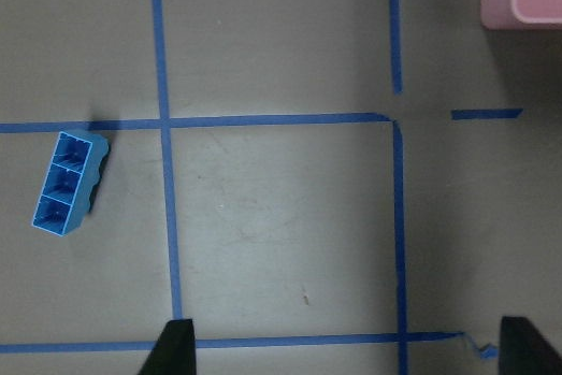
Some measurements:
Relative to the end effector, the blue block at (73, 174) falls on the left.
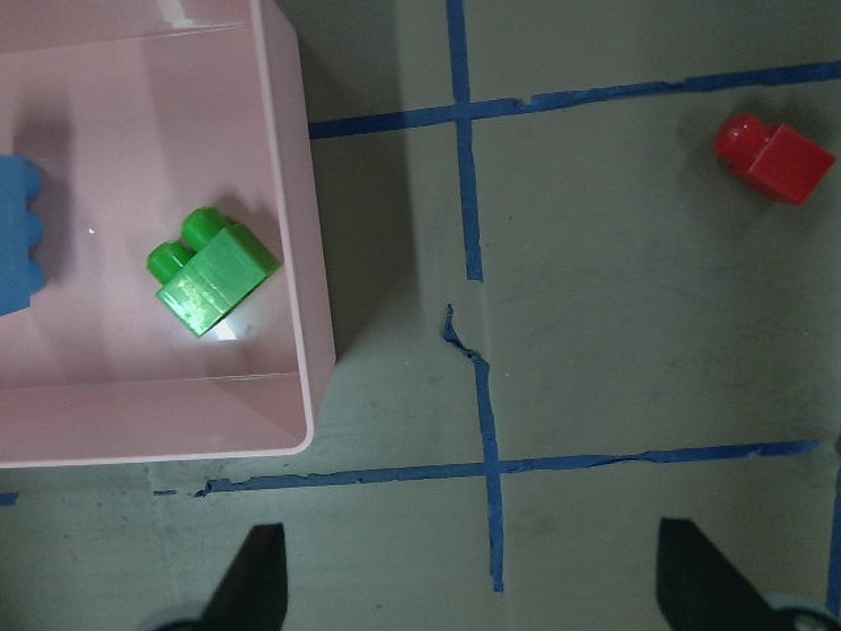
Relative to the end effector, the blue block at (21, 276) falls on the left.
